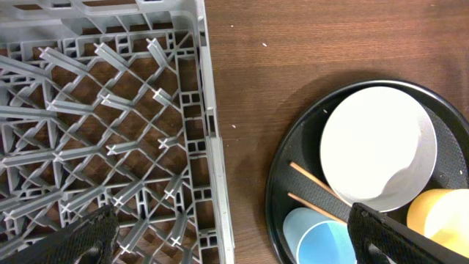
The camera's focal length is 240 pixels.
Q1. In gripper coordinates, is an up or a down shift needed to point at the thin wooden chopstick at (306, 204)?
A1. down

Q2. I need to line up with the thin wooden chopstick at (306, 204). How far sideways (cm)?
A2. right: 10.7 centimetres

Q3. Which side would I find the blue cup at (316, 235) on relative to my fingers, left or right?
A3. right

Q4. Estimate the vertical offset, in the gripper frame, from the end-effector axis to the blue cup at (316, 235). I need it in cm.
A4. down: 19.3 centimetres

